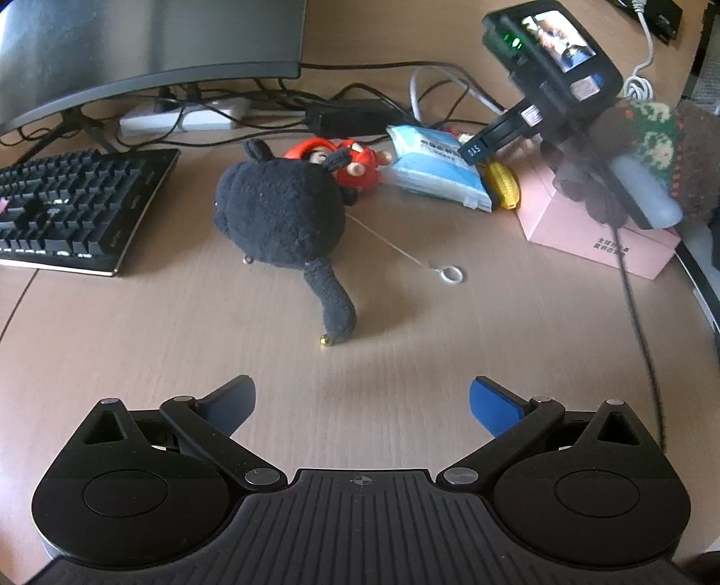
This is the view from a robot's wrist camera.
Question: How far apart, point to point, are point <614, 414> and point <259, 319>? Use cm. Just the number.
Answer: 18.5

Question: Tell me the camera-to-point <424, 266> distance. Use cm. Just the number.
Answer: 24.3

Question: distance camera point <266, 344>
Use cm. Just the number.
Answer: 18.8

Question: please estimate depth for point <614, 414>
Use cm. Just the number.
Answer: 7.2

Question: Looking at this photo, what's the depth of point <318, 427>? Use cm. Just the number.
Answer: 16.2

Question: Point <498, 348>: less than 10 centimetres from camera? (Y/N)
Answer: N

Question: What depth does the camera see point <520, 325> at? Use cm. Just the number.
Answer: 22.1

